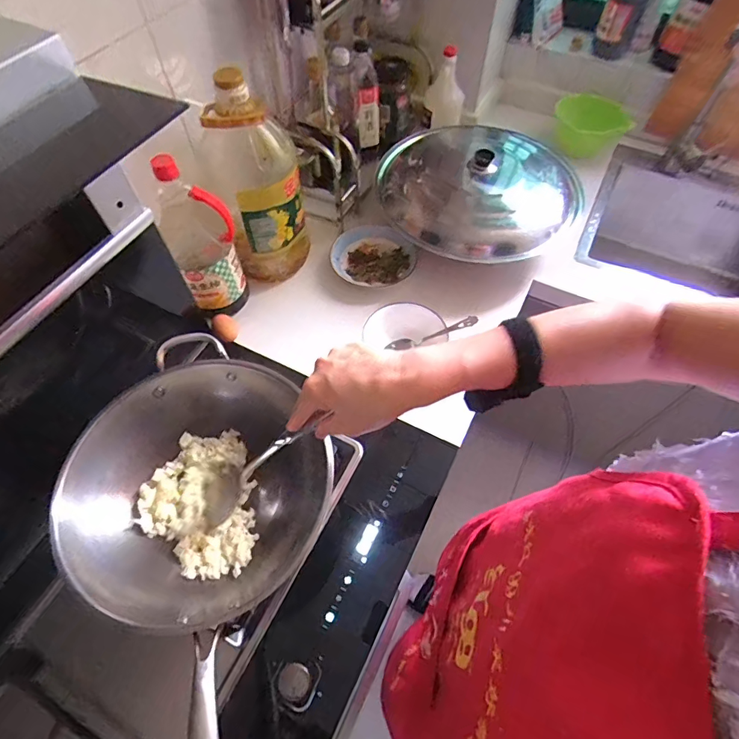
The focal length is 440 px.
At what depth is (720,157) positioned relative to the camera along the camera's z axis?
0.960 m

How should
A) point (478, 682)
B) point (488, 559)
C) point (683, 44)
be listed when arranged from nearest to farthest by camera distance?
point (478, 682), point (488, 559), point (683, 44)

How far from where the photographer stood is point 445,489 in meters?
1.378

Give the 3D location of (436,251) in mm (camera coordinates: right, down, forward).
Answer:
(120, -212, 791)

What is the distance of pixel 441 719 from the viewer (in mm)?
415

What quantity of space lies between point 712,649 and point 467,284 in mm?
721

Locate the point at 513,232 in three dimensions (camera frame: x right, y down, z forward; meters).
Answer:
(0.265, -0.253, 0.817)

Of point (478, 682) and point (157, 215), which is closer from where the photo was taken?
point (478, 682)

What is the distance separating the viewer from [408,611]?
122.2 cm

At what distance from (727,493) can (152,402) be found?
2.044 ft

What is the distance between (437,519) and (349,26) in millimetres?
1283

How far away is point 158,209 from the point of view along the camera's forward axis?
65.5 centimetres

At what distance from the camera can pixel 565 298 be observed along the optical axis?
89.8cm

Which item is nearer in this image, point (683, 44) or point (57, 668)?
point (57, 668)

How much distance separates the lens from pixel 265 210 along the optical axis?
73.2cm

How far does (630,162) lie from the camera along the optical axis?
1002 mm

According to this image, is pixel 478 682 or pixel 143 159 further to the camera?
pixel 143 159

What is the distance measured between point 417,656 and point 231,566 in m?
0.256

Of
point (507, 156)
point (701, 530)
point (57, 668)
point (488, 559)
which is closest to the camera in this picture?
point (701, 530)

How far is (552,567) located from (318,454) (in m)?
0.341

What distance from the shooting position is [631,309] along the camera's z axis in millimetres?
367

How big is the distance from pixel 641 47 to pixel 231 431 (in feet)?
4.444

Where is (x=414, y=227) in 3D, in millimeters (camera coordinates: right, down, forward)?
(84, -265, 827)
